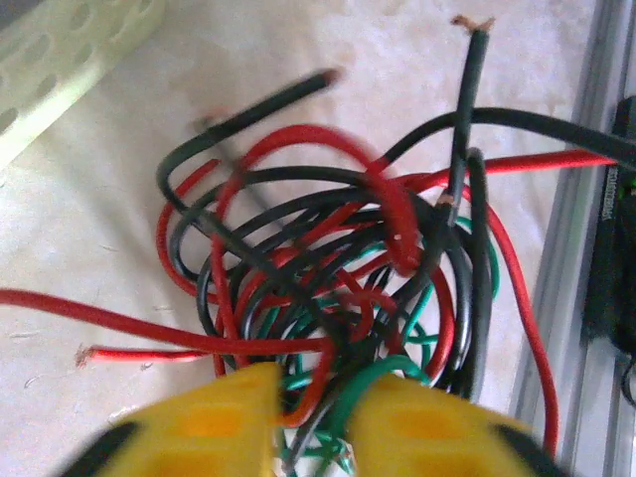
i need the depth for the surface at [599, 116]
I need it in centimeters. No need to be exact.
It's 26 centimeters away.
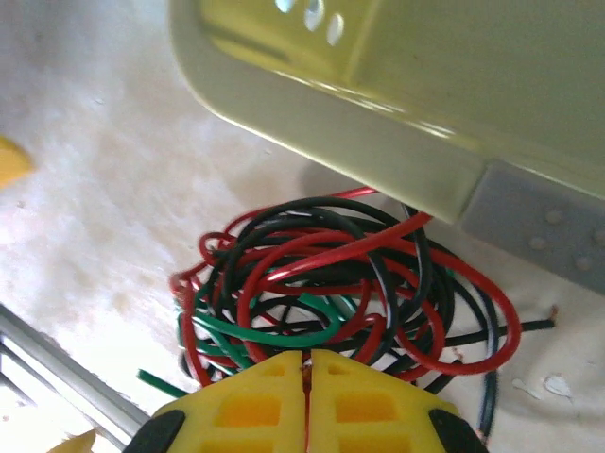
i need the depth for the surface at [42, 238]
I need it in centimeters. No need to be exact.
It's 24 centimeters away.
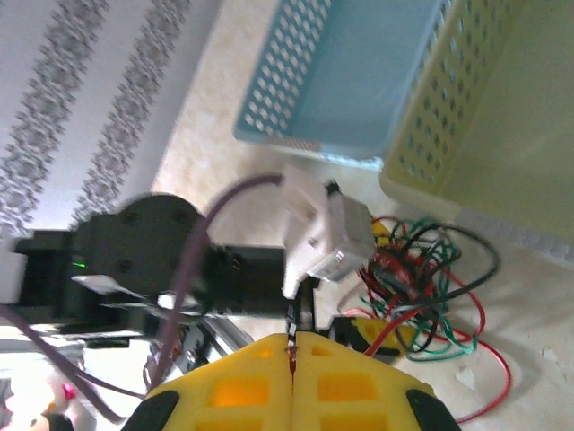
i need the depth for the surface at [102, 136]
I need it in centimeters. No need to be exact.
It's 69 centimeters away.
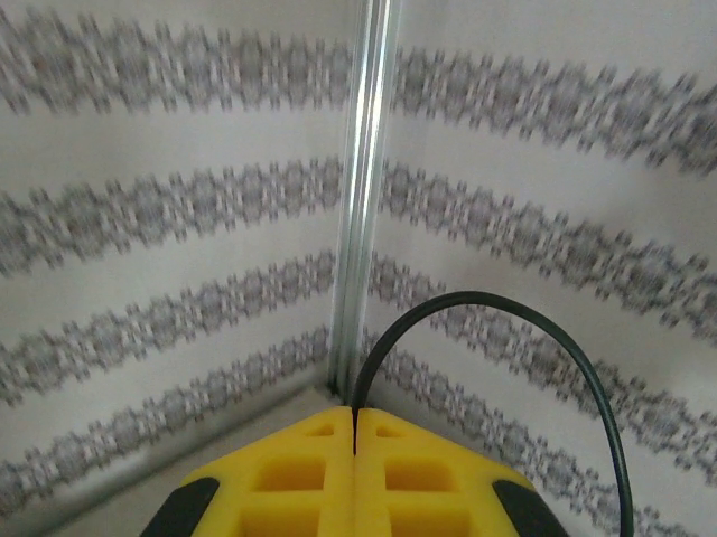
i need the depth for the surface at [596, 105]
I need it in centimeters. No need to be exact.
It's 39 centimeters away.
